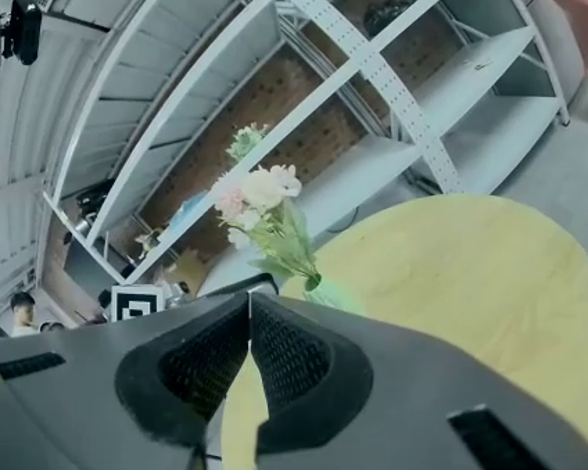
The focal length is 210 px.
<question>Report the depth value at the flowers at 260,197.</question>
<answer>0.22 m</answer>
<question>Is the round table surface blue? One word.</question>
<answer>No</answer>
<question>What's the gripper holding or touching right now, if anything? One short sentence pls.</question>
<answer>The gripper's jaws look closed with nothing held between them.</answer>
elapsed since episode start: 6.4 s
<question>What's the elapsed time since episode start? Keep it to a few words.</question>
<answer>6.4 s</answer>
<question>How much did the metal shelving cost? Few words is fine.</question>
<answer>Can't tell from the photo.</answer>
